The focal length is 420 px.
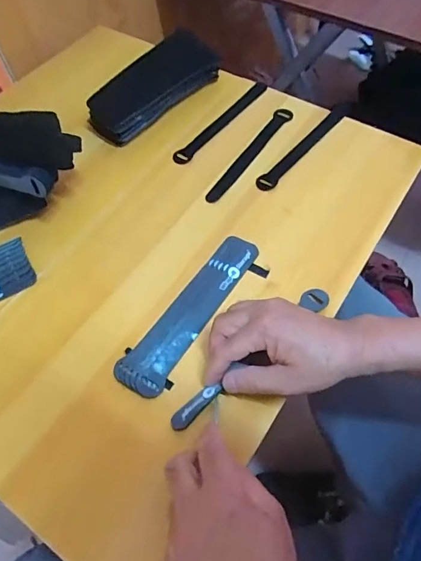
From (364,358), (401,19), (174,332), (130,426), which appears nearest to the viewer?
(364,358)

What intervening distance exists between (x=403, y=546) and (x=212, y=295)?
0.925 feet

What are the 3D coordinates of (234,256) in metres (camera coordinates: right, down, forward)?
(0.027, -0.027, 0.464)

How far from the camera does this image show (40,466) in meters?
0.36

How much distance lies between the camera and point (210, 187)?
515 millimetres

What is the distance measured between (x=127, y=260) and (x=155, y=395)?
0.16 metres

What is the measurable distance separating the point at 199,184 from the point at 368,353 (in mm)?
294

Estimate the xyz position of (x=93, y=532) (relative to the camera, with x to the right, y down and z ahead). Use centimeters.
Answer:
(-9.5, 20.5, 34.2)

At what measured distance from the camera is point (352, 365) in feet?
1.12

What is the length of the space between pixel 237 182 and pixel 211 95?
0.16m

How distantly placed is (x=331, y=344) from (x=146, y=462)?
196 mm

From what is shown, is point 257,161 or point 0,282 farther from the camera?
point 257,161

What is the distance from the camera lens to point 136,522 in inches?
13.90

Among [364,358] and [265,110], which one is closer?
[364,358]

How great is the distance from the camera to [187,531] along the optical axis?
11.08 inches

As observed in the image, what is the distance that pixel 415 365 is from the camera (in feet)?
1.11

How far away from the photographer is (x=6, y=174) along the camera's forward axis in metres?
0.46

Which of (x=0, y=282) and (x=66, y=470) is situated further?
(x=0, y=282)

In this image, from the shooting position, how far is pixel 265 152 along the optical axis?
54.1 centimetres

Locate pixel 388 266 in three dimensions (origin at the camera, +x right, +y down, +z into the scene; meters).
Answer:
(0.418, -0.032, 0.963)

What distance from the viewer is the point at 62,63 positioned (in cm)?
64.8

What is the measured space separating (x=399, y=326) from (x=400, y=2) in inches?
24.53

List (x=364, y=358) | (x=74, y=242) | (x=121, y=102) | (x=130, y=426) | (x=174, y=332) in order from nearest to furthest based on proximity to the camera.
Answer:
(x=364, y=358)
(x=130, y=426)
(x=174, y=332)
(x=74, y=242)
(x=121, y=102)
